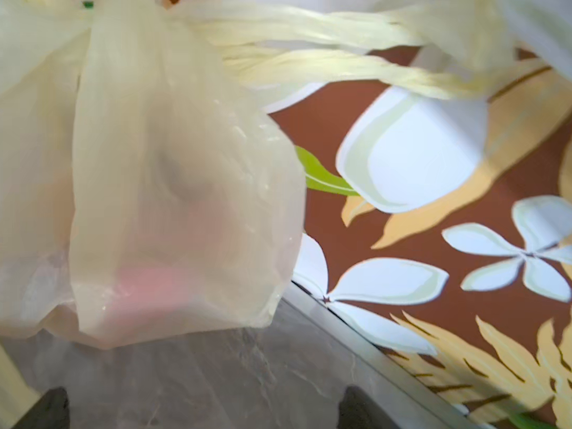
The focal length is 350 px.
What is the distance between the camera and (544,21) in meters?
0.179

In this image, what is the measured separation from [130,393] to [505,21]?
267 millimetres

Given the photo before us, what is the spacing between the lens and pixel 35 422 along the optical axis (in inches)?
2.71

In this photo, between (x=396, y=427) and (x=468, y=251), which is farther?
(x=468, y=251)

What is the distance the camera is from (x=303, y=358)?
319 millimetres

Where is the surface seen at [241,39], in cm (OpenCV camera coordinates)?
(-1.8, -6.2, 13.2)

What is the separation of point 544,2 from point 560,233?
0.138 metres

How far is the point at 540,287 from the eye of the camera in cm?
29.8

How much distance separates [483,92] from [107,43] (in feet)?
0.604

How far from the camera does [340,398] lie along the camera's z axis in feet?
1.085

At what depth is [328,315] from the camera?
36.4 cm

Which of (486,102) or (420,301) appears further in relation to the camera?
(420,301)

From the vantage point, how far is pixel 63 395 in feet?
0.266

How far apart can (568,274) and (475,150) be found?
117 millimetres

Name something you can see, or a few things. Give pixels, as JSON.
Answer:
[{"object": "knot", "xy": [83, 2]}, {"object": "pale yellow plastic bag", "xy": [6, 159]}]

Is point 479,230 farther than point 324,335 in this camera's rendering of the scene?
No

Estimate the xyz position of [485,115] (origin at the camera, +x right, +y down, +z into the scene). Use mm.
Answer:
(99, -49, 214)

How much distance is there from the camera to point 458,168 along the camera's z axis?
0.241 m
